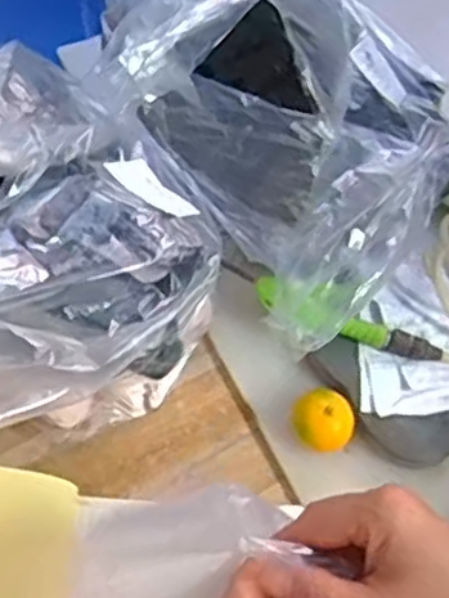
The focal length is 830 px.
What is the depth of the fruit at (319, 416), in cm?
75.5
